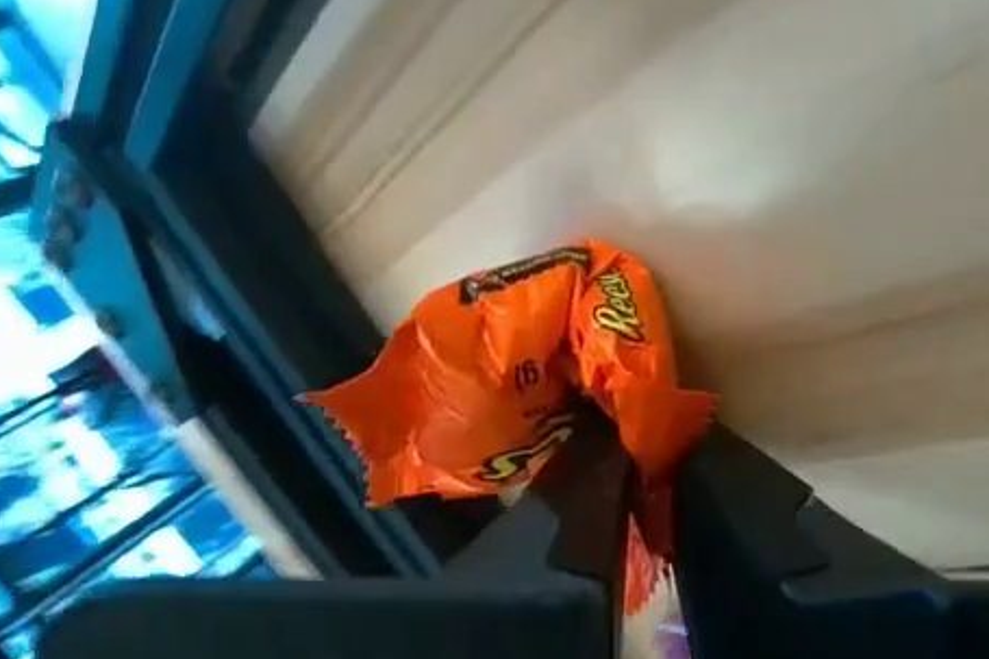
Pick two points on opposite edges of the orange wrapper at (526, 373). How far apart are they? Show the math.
True size ≈ 3.7 cm
Opposite edges: (477, 494), (580, 243)
Size in pixels = √((580 − 477)² + (494 − 243)²) = 271 px
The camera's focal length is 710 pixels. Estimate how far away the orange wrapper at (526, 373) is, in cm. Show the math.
Distance = focal length × true size / size in pixels = 710 × 3.7 / 271 = 9.7 cm
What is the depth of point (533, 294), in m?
0.094
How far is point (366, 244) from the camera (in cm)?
13.5
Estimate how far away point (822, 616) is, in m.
0.051
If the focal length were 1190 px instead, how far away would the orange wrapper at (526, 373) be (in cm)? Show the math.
Distance = focal length × true size / size in pixels = 1190 × 3.7 / 271 = 16.2 cm
